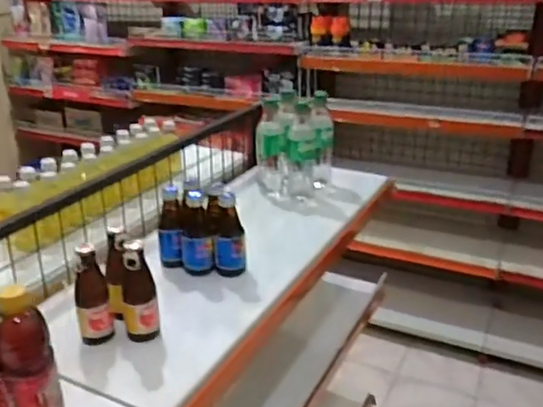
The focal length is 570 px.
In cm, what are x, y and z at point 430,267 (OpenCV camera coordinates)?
(62.4, 25.2, 226.8)

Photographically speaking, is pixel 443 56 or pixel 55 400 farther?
pixel 443 56

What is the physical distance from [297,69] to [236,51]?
0.28 meters

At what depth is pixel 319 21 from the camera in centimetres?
217.6

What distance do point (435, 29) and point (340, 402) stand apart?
154.1 centimetres

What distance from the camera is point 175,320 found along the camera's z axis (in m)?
1.11

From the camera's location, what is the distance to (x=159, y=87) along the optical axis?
2.62 m

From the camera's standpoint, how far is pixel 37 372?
553 millimetres

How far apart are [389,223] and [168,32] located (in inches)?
50.08

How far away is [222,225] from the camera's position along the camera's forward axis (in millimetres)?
904

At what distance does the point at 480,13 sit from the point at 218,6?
1067 millimetres

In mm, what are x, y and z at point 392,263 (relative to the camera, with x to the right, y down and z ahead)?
(491, 243, 2348)

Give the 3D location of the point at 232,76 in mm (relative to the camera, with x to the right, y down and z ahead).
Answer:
(-167, -535, 2389)

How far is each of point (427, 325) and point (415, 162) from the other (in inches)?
25.73

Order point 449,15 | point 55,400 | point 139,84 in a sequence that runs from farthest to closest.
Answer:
point 139,84 > point 449,15 > point 55,400

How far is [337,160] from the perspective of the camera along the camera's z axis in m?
2.62

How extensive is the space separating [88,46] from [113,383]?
7.823 ft

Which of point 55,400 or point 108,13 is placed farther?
point 108,13

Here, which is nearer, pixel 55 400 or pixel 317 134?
pixel 55 400

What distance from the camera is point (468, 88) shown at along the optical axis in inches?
83.81

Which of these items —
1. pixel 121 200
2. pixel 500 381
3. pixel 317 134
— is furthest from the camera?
pixel 500 381

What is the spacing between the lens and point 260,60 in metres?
2.31

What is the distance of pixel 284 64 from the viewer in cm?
226.7
